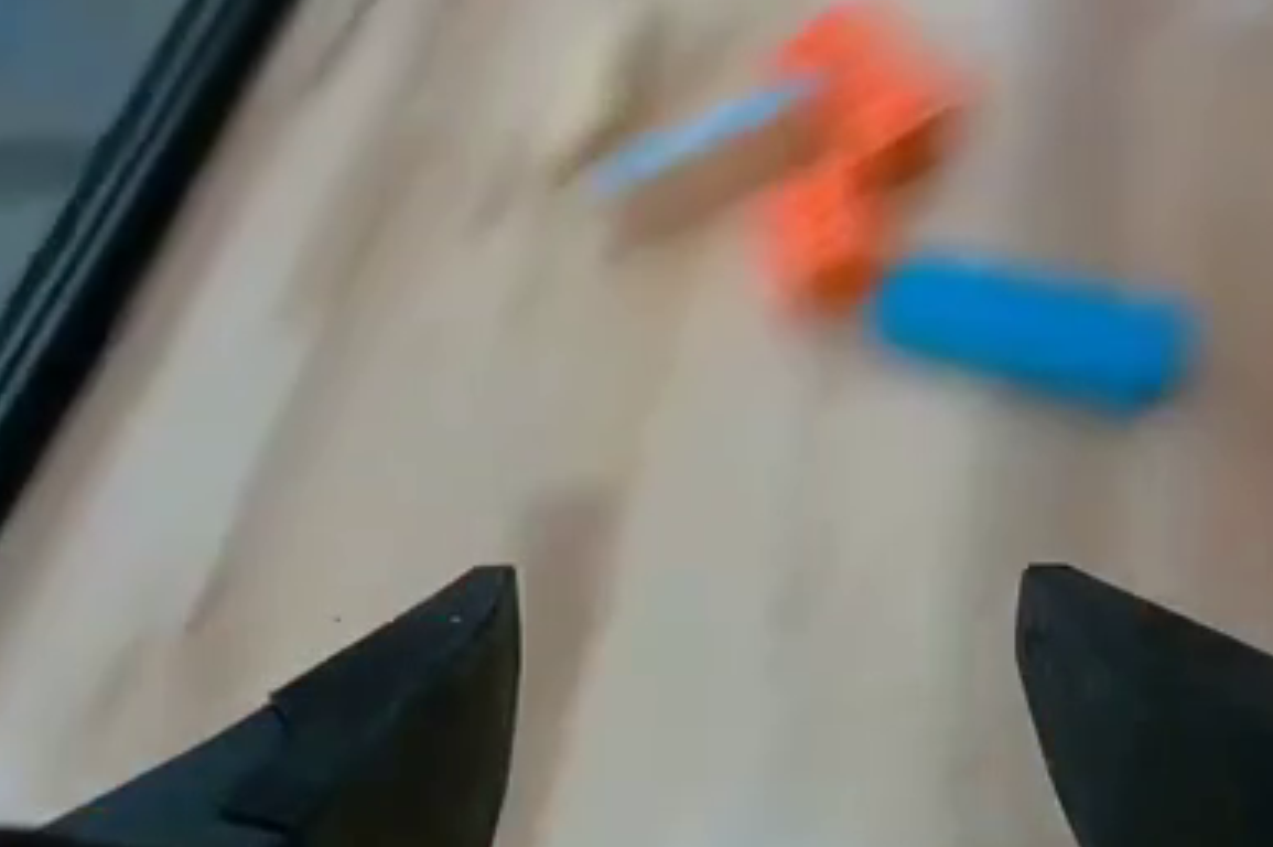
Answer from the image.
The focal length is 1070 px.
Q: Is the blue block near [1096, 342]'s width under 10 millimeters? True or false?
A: false
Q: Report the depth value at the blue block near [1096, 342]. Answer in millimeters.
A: Somewhere near 265 millimeters.
